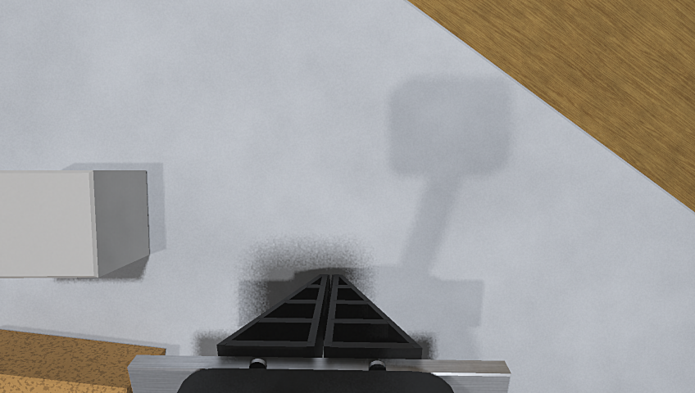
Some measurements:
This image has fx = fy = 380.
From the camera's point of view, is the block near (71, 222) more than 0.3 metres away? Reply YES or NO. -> NO
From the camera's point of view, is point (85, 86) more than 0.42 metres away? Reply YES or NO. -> NO
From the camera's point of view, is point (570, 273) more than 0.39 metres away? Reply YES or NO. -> NO
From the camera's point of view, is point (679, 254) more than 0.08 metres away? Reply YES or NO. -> YES
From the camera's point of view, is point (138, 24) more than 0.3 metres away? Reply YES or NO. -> NO
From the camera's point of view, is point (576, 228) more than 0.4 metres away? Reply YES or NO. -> NO
